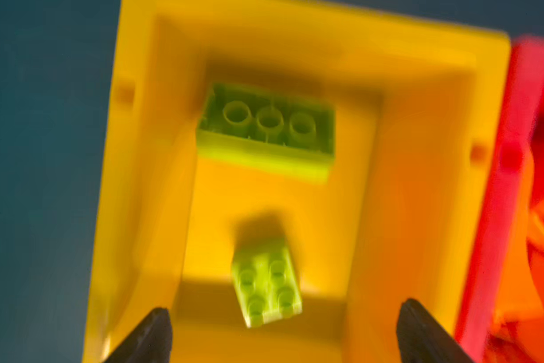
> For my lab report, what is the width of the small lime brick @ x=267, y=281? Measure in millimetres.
about 32mm
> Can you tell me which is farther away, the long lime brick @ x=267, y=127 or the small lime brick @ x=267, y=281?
the small lime brick
